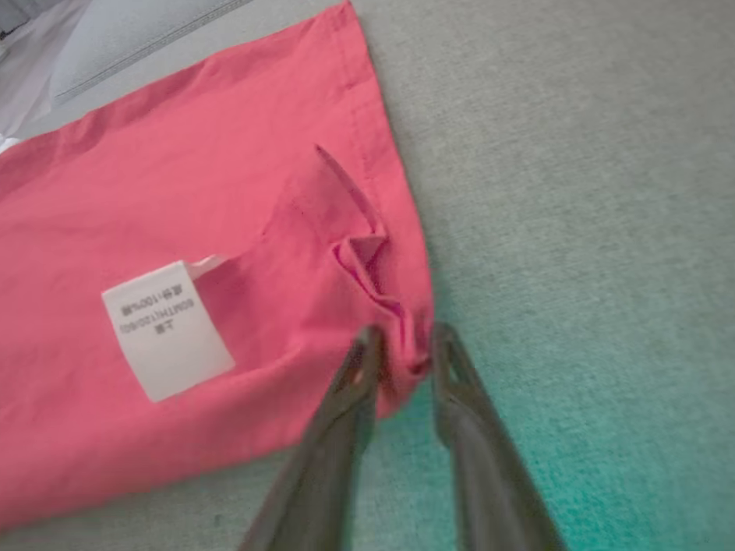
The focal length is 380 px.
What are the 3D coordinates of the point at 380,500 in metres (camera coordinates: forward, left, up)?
(0.110, -0.004, -0.067)

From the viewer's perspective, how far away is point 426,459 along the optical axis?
0.110 metres

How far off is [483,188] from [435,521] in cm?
11.2

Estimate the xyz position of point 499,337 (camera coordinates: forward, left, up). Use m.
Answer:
(0.116, -0.041, -0.019)

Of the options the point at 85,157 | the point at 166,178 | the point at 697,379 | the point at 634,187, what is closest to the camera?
the point at 697,379

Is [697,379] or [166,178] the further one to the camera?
[166,178]

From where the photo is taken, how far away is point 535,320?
0.376 feet

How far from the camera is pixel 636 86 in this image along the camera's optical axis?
0.462 feet

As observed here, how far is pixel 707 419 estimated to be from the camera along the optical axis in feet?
0.291

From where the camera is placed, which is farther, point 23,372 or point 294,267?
point 23,372

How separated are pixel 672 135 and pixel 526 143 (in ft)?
0.161

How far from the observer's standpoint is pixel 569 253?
12.0 cm

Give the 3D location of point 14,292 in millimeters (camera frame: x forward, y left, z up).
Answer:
(197, 173, -9)

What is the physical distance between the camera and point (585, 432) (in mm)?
98

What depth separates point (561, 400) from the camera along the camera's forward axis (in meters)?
0.104

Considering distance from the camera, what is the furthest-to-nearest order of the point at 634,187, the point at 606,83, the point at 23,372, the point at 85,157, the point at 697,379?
the point at 85,157 > the point at 23,372 > the point at 606,83 > the point at 634,187 > the point at 697,379

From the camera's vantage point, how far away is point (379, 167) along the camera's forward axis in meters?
0.155

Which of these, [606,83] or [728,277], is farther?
[606,83]

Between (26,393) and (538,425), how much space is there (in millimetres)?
198

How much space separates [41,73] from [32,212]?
8.448 ft

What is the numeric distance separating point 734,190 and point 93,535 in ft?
0.813

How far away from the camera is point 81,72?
0.553m

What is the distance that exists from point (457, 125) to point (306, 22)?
12.4 centimetres
